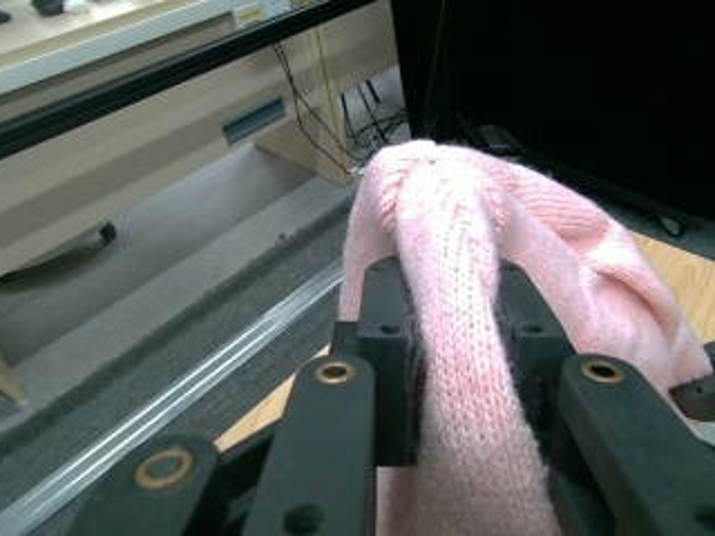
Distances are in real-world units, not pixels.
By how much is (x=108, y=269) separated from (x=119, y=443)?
2.180ft

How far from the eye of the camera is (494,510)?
0.07 meters

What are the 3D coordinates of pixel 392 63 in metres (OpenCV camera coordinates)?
(0.124, -0.718, 1.695)

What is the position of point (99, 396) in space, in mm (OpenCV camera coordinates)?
(-644, 322, 1258)

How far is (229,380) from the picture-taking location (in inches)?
48.65

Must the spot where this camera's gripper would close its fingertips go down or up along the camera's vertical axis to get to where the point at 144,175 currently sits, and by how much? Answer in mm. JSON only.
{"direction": "up", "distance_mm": 244}

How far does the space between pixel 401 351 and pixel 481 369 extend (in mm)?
14

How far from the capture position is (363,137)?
1.98 metres

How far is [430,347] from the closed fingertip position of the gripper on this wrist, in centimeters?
3.0

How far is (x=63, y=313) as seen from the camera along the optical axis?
1496 millimetres

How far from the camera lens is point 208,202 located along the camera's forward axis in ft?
5.94

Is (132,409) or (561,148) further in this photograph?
(561,148)

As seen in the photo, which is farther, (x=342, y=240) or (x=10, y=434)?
(x=342, y=240)

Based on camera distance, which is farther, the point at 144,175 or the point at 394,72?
the point at 394,72

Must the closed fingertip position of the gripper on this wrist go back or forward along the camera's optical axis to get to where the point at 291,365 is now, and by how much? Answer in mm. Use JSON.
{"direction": "forward", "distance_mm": 1128}

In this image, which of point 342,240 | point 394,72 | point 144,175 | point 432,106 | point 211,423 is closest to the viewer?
point 211,423

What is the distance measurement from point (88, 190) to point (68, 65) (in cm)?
29.2

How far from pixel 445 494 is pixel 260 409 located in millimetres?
415

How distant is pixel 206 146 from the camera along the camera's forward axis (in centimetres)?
135.1

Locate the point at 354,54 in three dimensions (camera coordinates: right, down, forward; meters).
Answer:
(-0.008, -0.685, 1.558)

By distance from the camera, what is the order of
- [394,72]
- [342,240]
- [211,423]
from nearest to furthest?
[211,423], [342,240], [394,72]

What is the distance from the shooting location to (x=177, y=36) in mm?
1155

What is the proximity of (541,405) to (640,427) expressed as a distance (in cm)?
2.2

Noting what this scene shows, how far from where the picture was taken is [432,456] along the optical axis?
3.12 inches

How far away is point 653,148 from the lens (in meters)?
1.28

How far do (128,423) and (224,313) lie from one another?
36.2 cm

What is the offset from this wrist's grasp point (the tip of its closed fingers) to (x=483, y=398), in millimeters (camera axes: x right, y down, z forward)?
(3, 14, -35)
